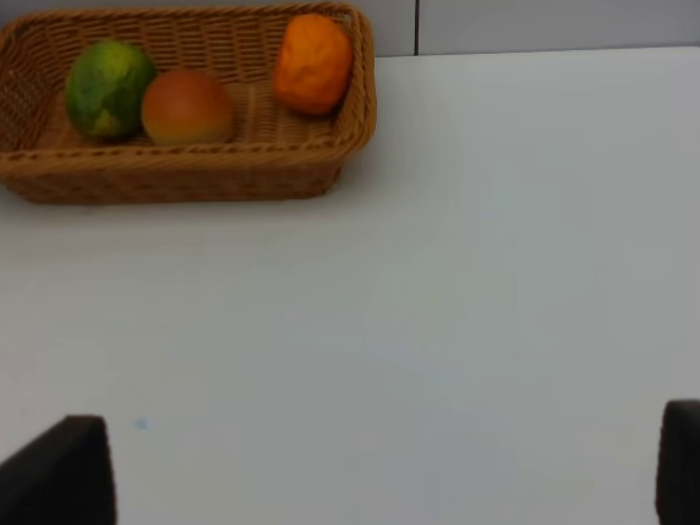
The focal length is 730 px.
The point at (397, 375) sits forty-four centimetres from the camera.
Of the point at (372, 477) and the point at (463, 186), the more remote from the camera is the point at (463, 186).
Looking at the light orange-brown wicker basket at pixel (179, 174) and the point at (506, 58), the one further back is the point at (506, 58).
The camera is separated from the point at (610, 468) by thirty-nine centimetres.
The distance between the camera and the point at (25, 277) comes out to fifty-one centimetres.
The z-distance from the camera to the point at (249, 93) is sixty-two centimetres.
